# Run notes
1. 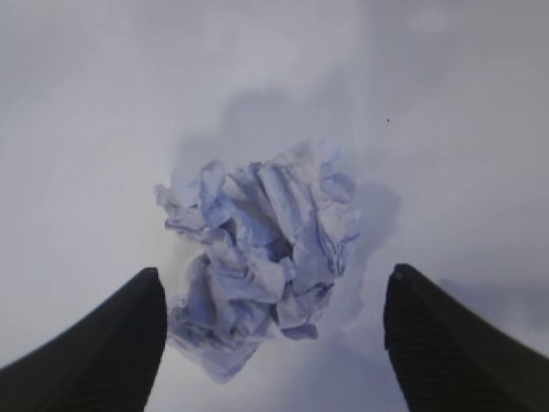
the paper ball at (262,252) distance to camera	4.9 inches.
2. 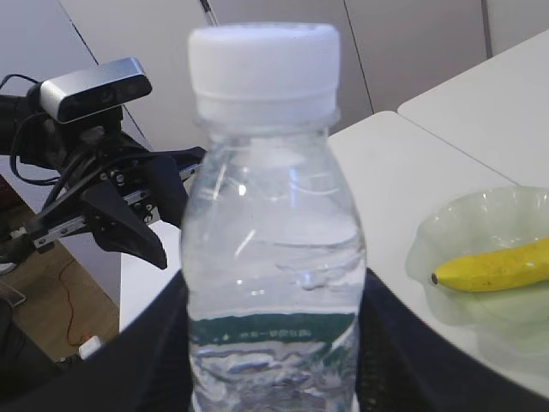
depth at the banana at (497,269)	18.2 inches.
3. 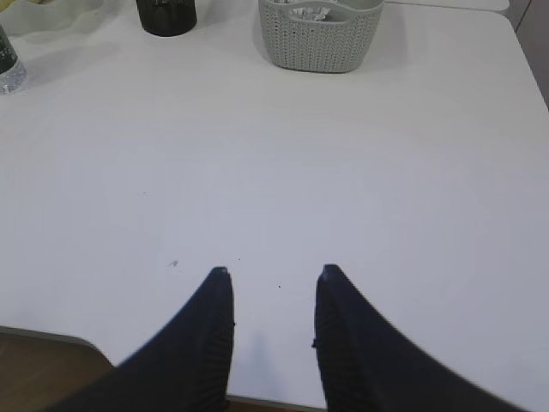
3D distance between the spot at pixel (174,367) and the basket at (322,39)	18.8 inches.
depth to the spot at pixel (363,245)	15.1 inches.
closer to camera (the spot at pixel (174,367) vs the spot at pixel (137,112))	The spot at pixel (174,367).
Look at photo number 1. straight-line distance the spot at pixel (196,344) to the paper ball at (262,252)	1.5 inches.
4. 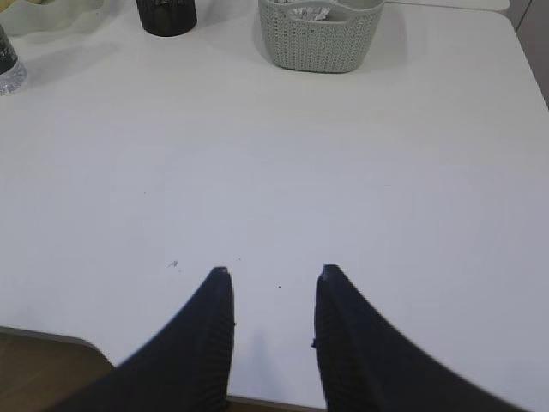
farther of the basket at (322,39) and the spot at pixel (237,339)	The basket at (322,39).
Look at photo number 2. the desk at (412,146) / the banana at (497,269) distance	13.4 inches.
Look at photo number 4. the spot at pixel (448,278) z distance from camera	14.3 inches.
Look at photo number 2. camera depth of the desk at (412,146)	29.9 inches.
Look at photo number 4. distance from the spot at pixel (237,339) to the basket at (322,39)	13.7 inches.
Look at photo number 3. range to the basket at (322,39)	19.5 inches.
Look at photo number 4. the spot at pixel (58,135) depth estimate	18.4 inches.
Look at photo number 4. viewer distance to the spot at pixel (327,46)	19.9 inches.
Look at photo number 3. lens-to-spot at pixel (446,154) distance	17.9 inches.
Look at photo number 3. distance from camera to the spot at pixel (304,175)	17.1 inches.
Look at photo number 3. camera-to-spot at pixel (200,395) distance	2.9 inches.
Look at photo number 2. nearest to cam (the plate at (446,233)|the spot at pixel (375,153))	The plate at (446,233).
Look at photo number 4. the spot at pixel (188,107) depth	19.7 inches.
